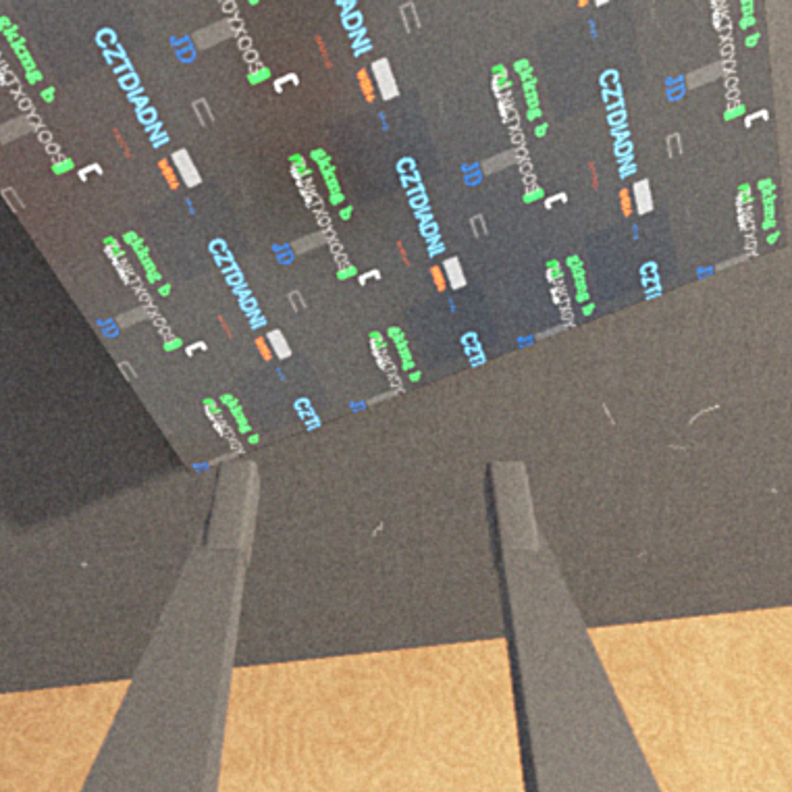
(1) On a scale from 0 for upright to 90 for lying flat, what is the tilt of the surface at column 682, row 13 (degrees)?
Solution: 90°.
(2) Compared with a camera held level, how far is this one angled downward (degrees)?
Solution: 59°.
